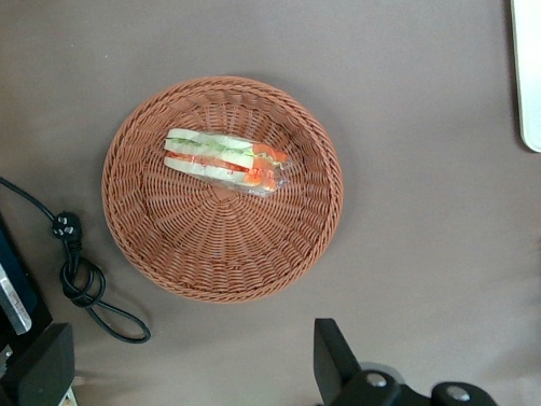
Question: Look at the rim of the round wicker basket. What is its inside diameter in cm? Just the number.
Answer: 27

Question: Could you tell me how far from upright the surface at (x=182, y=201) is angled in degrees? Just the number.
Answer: 88

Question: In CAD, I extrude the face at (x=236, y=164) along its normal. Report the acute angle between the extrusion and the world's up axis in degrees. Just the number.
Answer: 35

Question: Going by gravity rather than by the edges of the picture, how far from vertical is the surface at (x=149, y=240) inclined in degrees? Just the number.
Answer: 36

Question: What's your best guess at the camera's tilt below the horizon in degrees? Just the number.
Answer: 70

